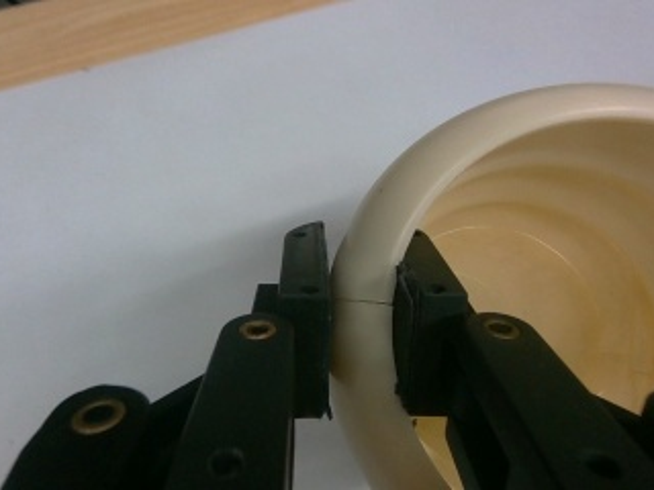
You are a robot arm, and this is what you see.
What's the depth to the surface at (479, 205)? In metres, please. Around 0.154 m
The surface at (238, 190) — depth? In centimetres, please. Around 21.3 cm
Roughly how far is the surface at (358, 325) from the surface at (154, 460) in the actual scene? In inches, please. Around 1.7 in
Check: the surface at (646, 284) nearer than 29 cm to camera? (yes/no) Yes
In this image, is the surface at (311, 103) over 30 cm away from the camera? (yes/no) No
